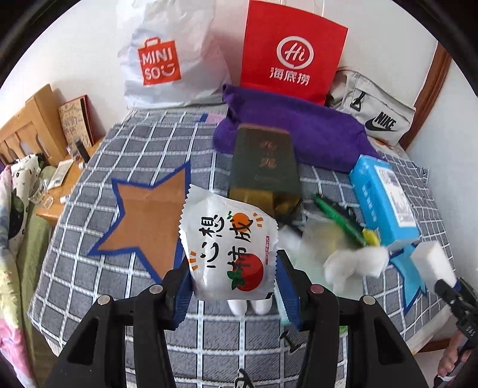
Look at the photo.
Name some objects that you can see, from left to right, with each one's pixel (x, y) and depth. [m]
dark green box: [264, 175], 0.190 m
purple cloth: [326, 138], 0.351 m
crumpled white tissue: [370, 261], 0.140 m
blue box: [386, 210], 0.198 m

